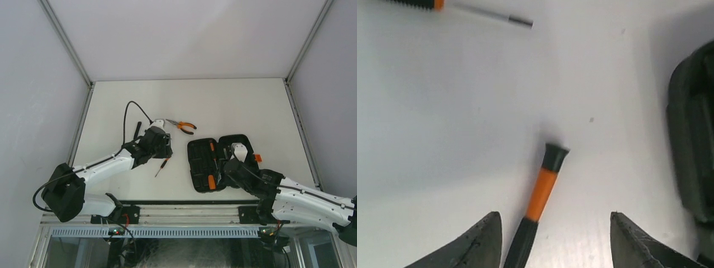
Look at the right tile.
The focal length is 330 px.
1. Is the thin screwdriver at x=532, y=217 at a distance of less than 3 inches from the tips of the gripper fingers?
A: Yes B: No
A: Yes
